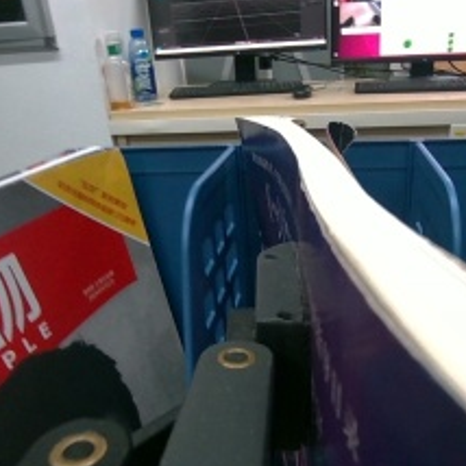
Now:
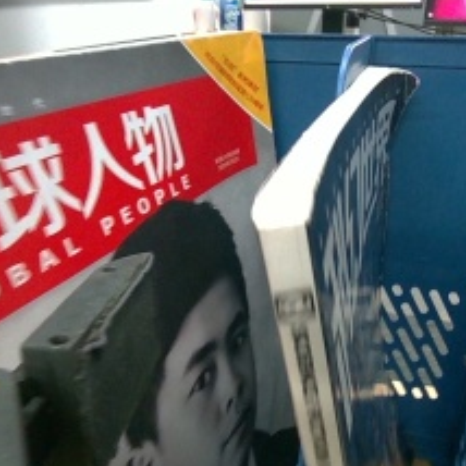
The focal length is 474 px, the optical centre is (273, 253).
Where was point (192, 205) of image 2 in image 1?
[57, 352]
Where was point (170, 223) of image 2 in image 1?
[29, 384]
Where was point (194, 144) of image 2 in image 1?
[53, 284]
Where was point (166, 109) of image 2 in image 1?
[10, 259]
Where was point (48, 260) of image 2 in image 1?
out of view
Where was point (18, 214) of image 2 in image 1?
out of view
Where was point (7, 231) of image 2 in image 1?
out of view
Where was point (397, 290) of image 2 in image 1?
hidden
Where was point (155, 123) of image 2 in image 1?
out of view
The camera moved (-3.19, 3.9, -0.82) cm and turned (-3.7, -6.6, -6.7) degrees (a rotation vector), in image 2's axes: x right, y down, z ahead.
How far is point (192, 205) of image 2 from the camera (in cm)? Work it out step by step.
Same point in image 1: (57, 352)
Lens distortion: small
With the camera's turn undone = (57, 352) rotated by (3.7, 6.6, 6.7) degrees = (114, 296)
Disparity in y = 296 - 205 = 91 px
Pixels from centre = 296 - 253 = 43 px
Depth = (focal length * move down - pixels from centre * move ahead) / disparity = (474 * 3.9 - 43 * (-0.82)) / 91 = (1848.6 - (-35.26)) / 91 = 1883.86 / 91 = 20.7 cm
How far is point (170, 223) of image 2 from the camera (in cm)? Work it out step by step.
Same point in image 1: (29, 384)
Lens distortion: small
With the camera's turn undone = (29, 384) rotated by (3.7, 6.6, 6.7) degrees = (86, 322)
Disparity in y = 322 - 223 = 99 px
Pixels from centre = 322 - 253 = 69 px
Depth = (focal length * move down - pixels from centre * move ahead) / disparity = (474 * 3.9 - 69 * (-0.82)) / 99 = (1848.6 - (-56.58)) / 99 = 1905.18 / 99 = 19.2 cm
